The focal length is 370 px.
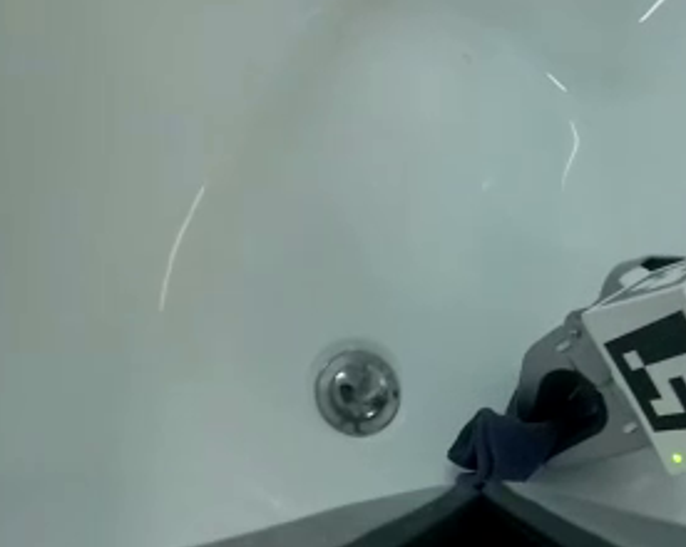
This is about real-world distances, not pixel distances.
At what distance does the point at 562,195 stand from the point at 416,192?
0.191m

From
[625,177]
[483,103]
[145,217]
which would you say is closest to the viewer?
[145,217]

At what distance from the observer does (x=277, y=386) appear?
0.288 metres

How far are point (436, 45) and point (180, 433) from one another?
0.545 meters

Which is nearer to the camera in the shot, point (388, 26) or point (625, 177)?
point (625, 177)

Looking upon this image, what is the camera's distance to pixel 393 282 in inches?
13.29

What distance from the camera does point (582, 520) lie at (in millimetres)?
62

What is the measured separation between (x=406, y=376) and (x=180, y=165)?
242 mm

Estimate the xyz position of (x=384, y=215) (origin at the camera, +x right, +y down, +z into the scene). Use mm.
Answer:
(38, -56, 362)

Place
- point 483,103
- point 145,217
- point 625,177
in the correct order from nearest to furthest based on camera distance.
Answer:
1. point 145,217
2. point 625,177
3. point 483,103

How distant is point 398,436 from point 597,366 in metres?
0.171

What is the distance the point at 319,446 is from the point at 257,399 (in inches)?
2.28

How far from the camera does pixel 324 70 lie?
1.373 ft

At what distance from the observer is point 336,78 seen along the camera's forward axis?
0.422 m

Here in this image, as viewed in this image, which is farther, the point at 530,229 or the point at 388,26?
the point at 388,26

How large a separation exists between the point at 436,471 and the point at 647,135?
451 mm

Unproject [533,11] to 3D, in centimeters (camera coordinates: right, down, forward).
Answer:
(27.3, -44.5, 49.9)

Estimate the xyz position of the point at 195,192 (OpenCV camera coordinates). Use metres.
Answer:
(-0.114, -0.061, 0.300)

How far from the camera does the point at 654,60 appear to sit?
14.11 inches

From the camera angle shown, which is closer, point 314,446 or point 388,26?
point 314,446

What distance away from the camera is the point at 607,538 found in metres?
0.052

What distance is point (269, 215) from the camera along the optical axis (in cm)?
33.3

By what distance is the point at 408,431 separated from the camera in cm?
29.1
